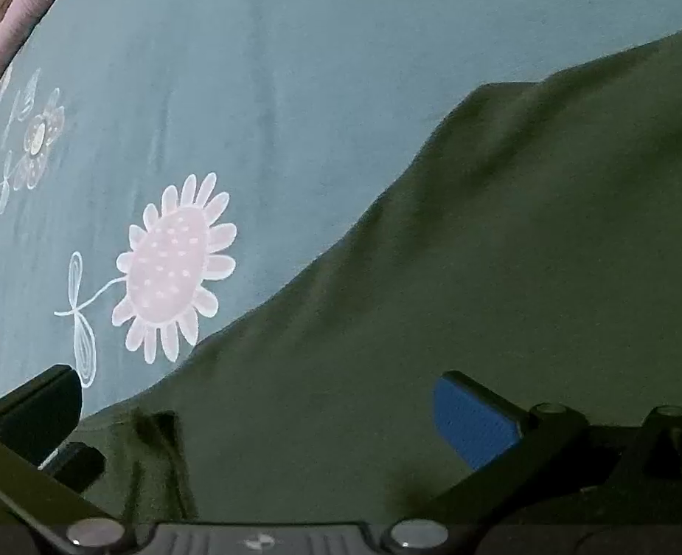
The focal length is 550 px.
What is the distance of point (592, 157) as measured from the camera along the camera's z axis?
0.185 metres

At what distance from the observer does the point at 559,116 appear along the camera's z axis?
194mm

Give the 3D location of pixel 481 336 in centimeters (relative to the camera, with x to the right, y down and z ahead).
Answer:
(5.4, 2.3, 20.5)

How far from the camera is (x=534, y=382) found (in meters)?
0.188

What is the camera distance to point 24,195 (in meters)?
0.671

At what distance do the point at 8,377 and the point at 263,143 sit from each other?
453mm

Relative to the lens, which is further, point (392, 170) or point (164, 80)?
point (164, 80)

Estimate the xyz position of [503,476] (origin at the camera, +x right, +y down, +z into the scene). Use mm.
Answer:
(25, 30, 78)

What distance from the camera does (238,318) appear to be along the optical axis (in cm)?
29.2

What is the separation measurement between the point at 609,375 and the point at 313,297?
0.139 meters

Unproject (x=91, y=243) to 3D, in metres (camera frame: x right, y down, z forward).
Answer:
(-0.232, -0.030, 0.474)

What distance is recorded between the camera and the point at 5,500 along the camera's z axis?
0.061 metres

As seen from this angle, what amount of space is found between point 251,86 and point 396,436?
260mm

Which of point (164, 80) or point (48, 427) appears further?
point (164, 80)

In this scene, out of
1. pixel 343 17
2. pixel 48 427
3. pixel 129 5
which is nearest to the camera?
pixel 48 427

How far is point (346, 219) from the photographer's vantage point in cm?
27.8

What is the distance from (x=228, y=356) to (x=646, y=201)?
216 millimetres

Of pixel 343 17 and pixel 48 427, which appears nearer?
pixel 48 427

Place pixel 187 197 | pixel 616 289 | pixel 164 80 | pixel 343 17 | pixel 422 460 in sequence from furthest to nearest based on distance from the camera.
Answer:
pixel 164 80 → pixel 187 197 → pixel 343 17 → pixel 422 460 → pixel 616 289

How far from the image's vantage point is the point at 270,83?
13.72 inches

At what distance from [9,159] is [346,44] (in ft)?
2.458

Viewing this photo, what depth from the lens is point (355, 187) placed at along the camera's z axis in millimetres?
279

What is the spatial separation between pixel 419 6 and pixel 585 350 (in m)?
0.203
